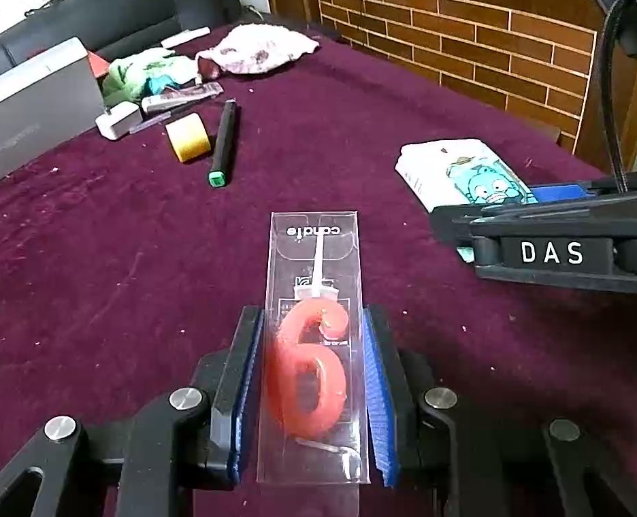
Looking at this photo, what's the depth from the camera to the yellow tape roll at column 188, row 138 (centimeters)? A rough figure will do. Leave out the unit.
36
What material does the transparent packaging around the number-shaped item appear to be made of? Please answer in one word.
Plastic
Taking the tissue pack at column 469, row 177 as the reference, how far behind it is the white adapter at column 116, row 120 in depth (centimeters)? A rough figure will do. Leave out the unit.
22
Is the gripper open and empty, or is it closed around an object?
The gripper is closed around a transparent package.
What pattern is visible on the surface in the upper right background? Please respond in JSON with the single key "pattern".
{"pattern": "brick"}
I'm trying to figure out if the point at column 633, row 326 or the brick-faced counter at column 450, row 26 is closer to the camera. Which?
point at column 633, row 326
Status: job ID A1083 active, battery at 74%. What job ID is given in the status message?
The job ID is A1083.
